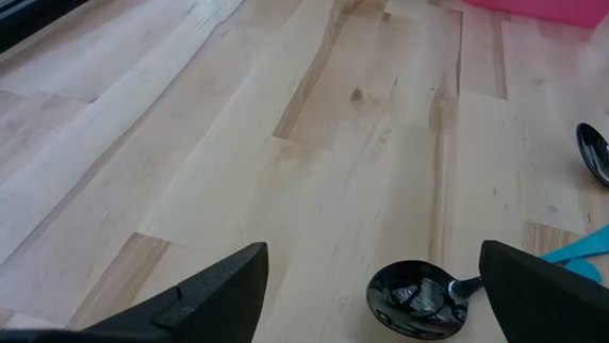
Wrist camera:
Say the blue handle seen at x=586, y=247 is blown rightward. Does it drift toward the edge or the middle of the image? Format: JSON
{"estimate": "the edge"}
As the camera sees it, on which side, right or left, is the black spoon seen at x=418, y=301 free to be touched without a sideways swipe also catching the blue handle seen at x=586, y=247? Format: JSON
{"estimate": "left"}
